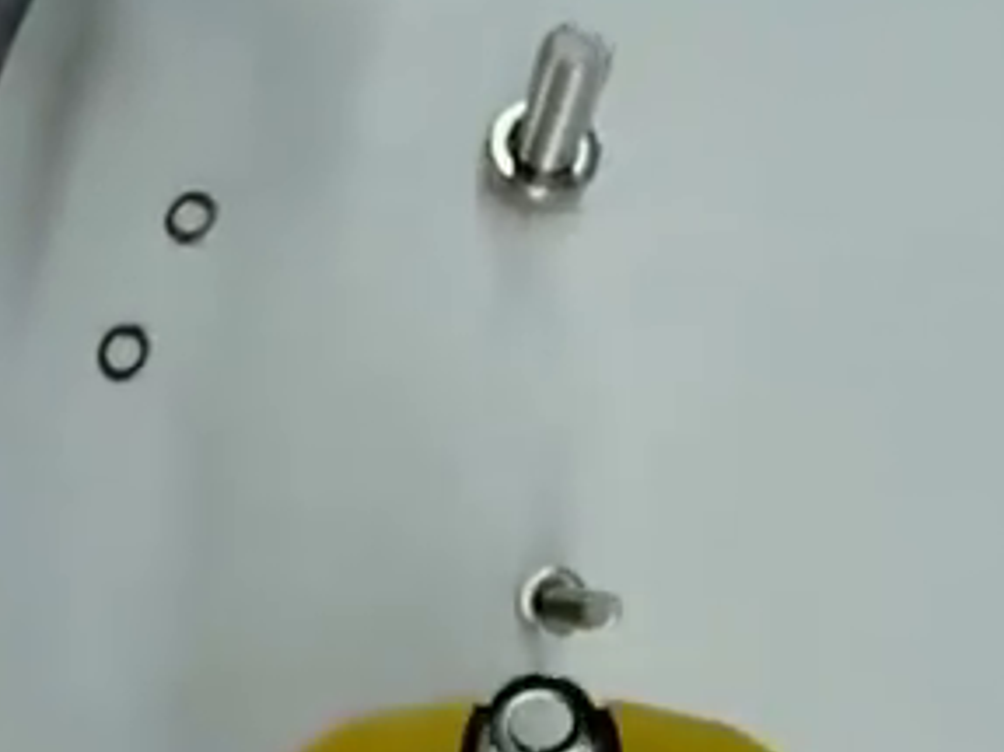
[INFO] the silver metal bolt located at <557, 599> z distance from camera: 19.9 cm
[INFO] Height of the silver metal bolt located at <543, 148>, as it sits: 6.7 cm
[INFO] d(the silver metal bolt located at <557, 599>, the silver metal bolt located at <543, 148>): 13.2 cm
